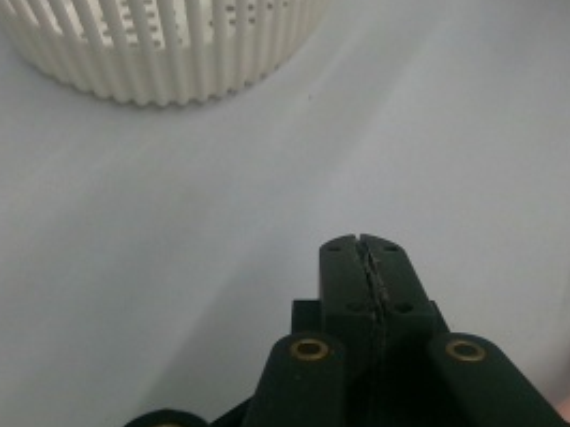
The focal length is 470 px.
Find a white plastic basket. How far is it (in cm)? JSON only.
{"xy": [148, 46], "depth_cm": 14.7}
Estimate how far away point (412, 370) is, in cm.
7.8
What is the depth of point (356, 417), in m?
0.080
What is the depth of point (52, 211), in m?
0.157
